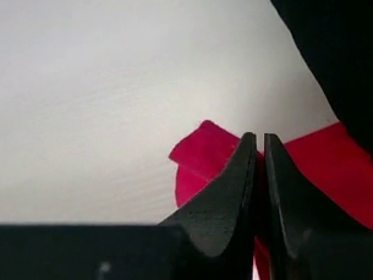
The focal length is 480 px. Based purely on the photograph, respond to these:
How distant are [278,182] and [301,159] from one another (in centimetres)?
15.1

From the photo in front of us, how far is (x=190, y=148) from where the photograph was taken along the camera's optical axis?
0.500 feet

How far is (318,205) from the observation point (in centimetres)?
9.2

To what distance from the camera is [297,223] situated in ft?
0.275

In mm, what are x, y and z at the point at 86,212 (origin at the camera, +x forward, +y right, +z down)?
(321, -61, 44)

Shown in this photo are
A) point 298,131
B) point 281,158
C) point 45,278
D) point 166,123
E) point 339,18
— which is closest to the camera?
point 45,278

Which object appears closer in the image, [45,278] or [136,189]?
[45,278]

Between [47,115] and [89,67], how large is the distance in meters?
0.041

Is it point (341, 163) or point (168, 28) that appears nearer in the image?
point (341, 163)

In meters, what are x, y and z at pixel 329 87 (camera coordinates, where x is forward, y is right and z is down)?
(0.238, 0.073, -0.027)

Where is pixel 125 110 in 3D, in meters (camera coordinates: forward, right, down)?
(0.316, -0.038, -0.019)

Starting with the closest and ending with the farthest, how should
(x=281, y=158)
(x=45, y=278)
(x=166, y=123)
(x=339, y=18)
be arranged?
(x=45, y=278)
(x=281, y=158)
(x=339, y=18)
(x=166, y=123)

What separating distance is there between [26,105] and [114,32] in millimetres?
75

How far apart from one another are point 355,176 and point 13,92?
226 mm

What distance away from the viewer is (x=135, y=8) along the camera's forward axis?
0.316 meters

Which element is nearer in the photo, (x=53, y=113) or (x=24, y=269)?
(x=24, y=269)

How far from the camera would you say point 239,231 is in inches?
3.27

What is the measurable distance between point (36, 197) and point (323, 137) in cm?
18.8

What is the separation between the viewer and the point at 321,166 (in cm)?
24.5

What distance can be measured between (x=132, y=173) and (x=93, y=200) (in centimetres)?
3.0

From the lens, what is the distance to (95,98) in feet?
1.054

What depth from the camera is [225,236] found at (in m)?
0.079

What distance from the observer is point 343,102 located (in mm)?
233
